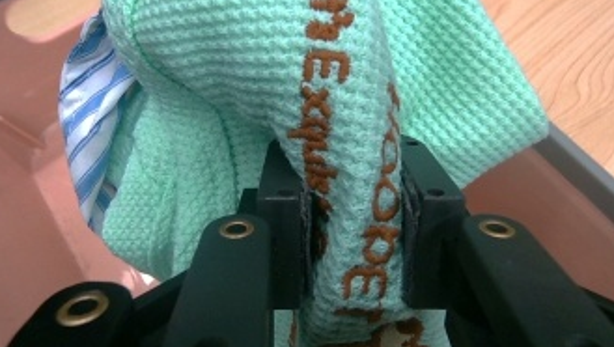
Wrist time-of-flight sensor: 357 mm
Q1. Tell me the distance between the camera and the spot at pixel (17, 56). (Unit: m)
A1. about 0.201 m

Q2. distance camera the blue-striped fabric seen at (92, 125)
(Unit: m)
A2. about 0.113 m

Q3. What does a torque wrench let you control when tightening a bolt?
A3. How much torque is applied

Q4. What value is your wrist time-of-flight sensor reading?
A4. My wrist time-of-flight sensor is reading 357 mm.

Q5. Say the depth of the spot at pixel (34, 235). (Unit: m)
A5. about 0.197 m

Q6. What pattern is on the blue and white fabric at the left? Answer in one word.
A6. Striped

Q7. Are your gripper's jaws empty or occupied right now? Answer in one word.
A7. Occupied

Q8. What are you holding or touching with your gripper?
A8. I'm gripping a mint-green textured cloth with brown lettering on it.

